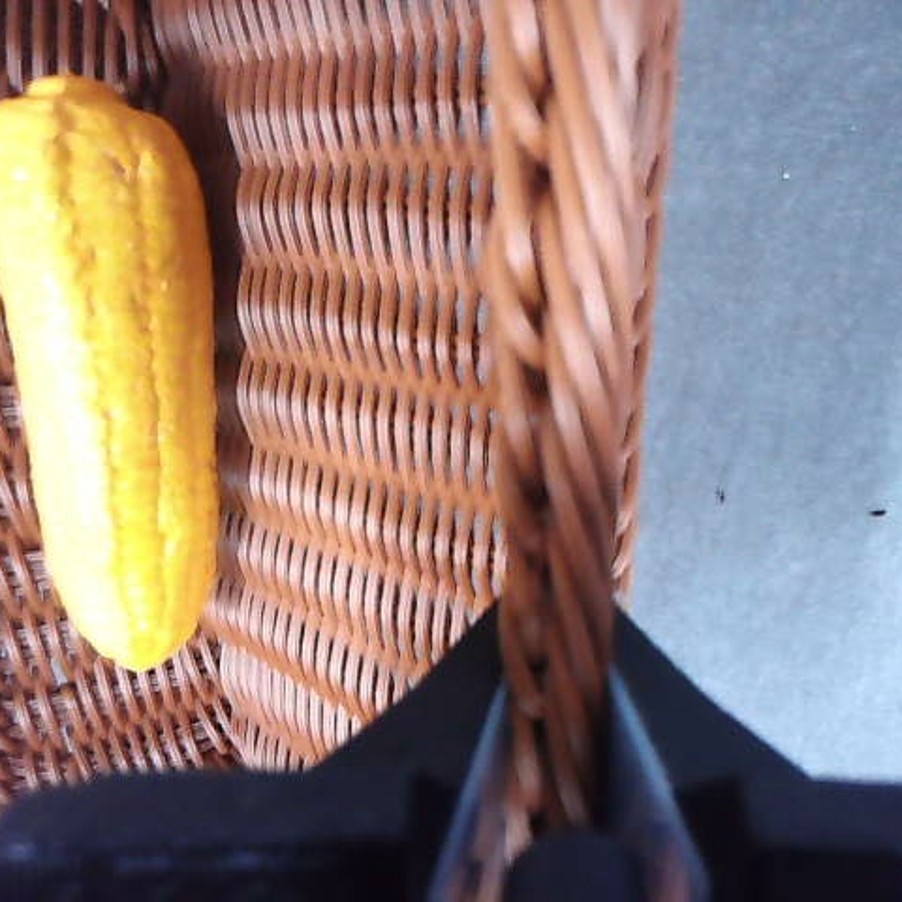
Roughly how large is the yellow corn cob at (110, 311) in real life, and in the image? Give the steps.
Actual size ≈ 13.4 cm
Opposite edges: (64, 76), (176, 647)
Apparent size = √((176 − 64)² + (647 − 76)²) = 582 px
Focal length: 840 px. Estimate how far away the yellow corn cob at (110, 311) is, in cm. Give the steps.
Distance from the camera = focal length × actual size / apparent size = 840 × 13.4 / 582 = 19.3 cm
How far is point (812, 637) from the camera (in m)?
0.300
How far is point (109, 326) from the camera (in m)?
0.186
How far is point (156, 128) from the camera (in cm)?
18.8
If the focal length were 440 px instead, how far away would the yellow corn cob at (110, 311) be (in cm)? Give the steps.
Distance from the camera = focal length × actual size / apparent size = 440 × 13.4 / 582 = 10.1 cm
